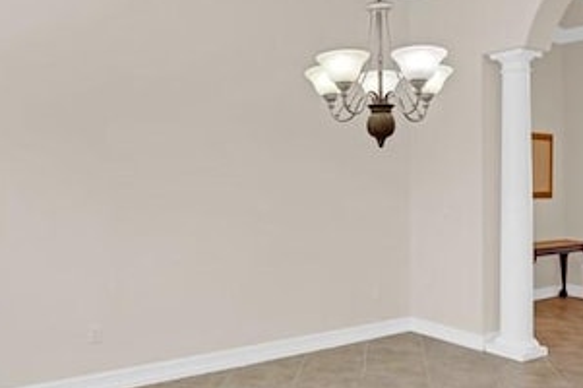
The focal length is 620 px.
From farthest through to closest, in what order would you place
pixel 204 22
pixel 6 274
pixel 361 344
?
pixel 361 344, pixel 204 22, pixel 6 274

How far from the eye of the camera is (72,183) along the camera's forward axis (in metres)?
3.73

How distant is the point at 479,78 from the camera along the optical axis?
496 cm

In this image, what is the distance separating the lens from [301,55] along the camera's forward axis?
4846 millimetres

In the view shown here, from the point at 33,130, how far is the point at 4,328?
1166 millimetres

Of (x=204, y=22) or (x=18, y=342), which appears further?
(x=204, y=22)

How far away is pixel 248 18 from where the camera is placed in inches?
179

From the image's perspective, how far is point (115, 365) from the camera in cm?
394

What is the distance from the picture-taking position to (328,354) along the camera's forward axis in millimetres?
4860

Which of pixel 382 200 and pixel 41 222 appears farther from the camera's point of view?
pixel 382 200

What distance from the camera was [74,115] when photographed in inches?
147

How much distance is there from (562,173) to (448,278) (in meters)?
3.00

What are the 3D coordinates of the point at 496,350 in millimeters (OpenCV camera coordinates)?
(1569, 1198, 4882)

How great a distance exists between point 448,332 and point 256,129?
235 centimetres

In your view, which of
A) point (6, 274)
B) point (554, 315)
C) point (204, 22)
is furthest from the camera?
point (554, 315)

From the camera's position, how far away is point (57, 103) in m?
3.67

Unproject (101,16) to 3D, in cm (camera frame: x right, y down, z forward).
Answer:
(-121, -113, 385)

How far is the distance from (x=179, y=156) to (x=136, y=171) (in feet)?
1.09

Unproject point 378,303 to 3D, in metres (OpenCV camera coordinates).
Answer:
(0.73, 0.93, 5.35)

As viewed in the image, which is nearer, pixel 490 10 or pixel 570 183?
pixel 490 10

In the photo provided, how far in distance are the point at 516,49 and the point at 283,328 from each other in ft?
8.96

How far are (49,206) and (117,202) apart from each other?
0.43 m

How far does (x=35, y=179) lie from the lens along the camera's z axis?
360cm
